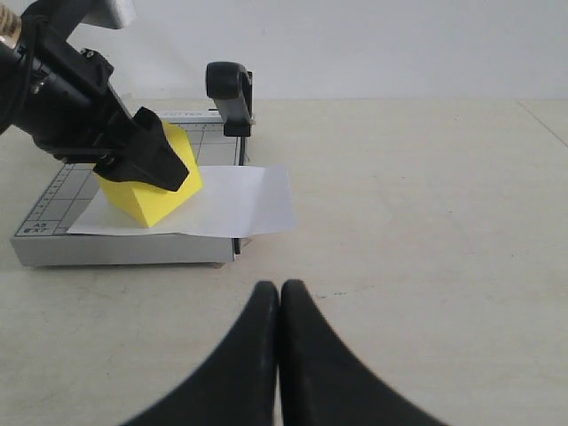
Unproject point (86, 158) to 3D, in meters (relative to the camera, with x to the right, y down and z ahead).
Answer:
(-0.133, -0.021, 0.305)

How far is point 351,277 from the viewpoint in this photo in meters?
0.373

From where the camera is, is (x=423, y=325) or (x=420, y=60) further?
(x=420, y=60)

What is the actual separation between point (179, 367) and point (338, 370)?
10.21 inches

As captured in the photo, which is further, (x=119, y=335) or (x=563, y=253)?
(x=563, y=253)

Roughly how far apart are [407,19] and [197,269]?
1.480ft

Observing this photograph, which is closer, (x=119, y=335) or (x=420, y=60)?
(x=119, y=335)

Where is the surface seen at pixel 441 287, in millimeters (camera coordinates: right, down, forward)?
(134, 82, 365)

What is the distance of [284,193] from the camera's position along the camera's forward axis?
1.343 ft

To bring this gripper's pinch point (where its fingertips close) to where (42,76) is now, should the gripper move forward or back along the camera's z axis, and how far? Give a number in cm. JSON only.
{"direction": "forward", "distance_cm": 12.8}

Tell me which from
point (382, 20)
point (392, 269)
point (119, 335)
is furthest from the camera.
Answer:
point (382, 20)

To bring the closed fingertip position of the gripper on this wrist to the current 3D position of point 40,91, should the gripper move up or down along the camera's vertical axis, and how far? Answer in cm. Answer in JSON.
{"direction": "up", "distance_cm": 8.9}

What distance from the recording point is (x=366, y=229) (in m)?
0.423

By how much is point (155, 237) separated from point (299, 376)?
0.303m

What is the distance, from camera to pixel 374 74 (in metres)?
0.653

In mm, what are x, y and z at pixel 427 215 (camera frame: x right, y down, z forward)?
(148, 27, 441)

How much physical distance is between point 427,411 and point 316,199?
23.1 centimetres

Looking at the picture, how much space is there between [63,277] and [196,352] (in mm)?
142

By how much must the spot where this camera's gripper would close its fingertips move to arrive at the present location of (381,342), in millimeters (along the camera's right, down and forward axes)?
(74, 78, 201)

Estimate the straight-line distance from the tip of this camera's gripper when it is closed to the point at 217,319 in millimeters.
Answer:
232

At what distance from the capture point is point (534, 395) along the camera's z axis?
0.952 feet

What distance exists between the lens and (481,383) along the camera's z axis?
0.973ft

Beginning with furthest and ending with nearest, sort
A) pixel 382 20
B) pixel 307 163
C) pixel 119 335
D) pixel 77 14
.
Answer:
pixel 382 20
pixel 307 163
pixel 119 335
pixel 77 14

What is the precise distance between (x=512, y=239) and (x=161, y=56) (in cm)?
50.8

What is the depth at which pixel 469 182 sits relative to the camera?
0.488m

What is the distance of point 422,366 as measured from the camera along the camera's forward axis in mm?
307

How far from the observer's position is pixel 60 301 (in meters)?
0.352
